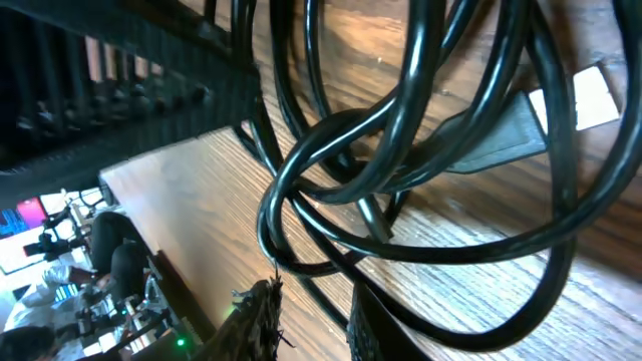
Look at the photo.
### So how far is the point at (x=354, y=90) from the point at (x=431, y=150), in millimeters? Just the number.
40

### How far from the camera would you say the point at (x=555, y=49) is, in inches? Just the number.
2.8

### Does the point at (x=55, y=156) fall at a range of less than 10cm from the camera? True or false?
True

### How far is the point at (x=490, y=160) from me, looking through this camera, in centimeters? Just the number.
8.7

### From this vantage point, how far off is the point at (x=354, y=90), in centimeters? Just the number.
11.8

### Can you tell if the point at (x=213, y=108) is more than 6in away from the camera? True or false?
False

